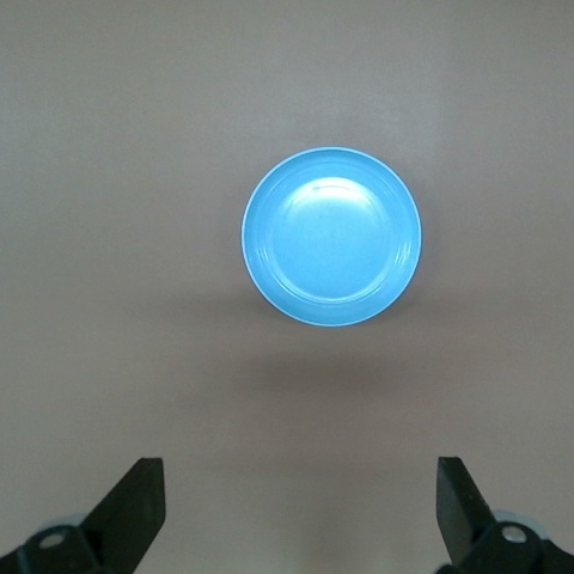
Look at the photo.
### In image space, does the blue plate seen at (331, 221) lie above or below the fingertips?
Above

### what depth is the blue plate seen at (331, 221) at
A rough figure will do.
About 20 inches

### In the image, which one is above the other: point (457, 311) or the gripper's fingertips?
Point (457, 311)

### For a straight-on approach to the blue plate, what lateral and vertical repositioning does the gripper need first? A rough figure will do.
Right: 0 inches, up: 4 inches

